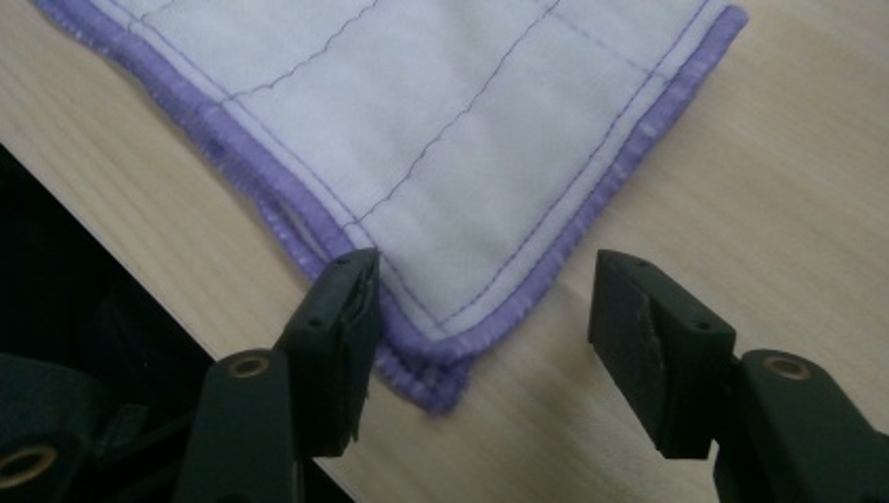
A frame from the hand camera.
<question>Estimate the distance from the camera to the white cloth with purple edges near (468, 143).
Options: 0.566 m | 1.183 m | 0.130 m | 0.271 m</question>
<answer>0.130 m</answer>
